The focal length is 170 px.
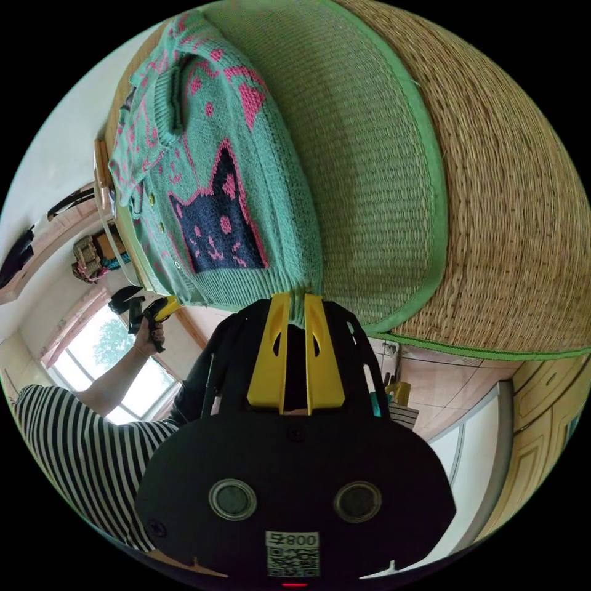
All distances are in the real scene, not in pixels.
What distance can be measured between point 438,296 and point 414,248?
0.166ft

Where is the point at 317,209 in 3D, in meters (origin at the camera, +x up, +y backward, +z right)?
(0.078, -0.134, 0.017)

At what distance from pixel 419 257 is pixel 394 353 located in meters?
1.062

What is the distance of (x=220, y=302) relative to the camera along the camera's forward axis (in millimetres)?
313

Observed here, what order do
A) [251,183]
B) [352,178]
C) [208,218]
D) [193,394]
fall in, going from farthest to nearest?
1. [193,394]
2. [208,218]
3. [251,183]
4. [352,178]

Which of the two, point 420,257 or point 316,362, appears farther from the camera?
point 420,257

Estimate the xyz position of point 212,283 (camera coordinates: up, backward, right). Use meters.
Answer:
(0.031, -0.290, -0.155)

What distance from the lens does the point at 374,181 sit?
97 mm

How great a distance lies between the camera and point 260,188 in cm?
13.9

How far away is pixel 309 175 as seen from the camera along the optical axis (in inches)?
4.69

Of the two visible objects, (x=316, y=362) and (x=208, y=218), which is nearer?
(x=316, y=362)

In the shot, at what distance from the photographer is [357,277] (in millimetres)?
152

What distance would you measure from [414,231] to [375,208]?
0.034 metres

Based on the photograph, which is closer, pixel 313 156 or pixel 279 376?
pixel 279 376

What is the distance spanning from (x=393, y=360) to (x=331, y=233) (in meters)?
1.142

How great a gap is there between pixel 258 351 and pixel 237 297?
206mm

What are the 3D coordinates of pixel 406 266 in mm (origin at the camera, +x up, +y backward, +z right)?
(28, -121, 87)

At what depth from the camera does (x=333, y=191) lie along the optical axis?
118 mm

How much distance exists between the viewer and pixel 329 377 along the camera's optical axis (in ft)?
0.226

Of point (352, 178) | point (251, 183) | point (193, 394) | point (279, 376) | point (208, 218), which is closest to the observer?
point (279, 376)

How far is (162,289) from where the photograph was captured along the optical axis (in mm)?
582

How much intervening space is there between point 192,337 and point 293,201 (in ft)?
13.349

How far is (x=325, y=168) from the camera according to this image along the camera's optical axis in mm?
110
